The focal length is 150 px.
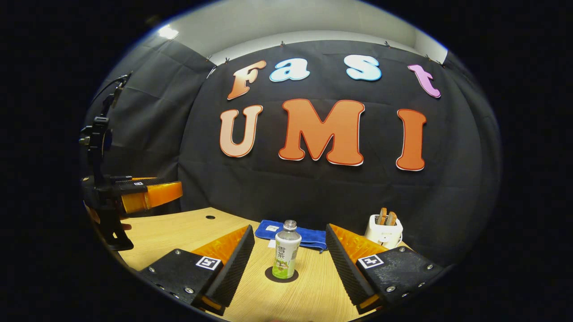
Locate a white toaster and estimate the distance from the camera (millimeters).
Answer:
(383, 230), 329 millimeters

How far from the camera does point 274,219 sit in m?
0.641

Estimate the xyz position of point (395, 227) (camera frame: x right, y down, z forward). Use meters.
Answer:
(0.341, 0.225, 0.322)

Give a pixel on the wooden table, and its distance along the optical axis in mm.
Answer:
(179, 228), 421 mm

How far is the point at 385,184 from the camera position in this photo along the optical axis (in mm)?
478

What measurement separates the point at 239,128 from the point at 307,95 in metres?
0.397

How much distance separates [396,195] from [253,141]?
70.4cm

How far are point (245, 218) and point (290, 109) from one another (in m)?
0.654

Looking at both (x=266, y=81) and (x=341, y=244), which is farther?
(x=266, y=81)

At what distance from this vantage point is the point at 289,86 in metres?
0.643

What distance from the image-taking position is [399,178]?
1.488 feet

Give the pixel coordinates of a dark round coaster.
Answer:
(283, 280)

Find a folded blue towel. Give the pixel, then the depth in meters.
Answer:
(311, 237), 0.481 meters

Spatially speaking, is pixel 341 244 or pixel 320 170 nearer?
pixel 341 244

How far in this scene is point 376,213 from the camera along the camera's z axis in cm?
49.2

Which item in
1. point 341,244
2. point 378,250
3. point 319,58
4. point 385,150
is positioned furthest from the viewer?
point 319,58

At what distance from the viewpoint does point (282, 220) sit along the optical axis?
2.065ft

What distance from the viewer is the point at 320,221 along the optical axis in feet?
1.876

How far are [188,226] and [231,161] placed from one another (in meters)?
0.433

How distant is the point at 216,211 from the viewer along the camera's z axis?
2.360 feet

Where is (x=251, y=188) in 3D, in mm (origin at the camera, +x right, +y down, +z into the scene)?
(-176, 132, 675)
